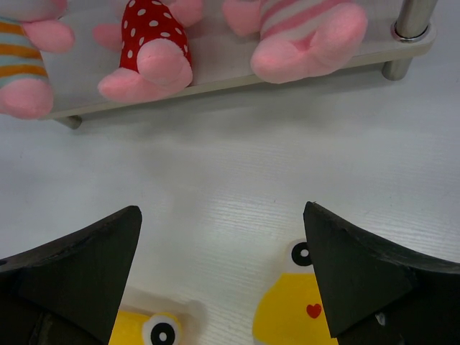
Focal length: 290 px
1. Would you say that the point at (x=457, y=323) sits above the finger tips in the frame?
No.
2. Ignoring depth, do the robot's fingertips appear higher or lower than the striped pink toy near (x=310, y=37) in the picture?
The robot's fingertips are lower in the picture.
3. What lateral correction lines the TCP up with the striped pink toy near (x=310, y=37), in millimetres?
Should be 68 mm right.
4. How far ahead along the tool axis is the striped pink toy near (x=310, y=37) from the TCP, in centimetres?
14.3 cm from the fingertips.
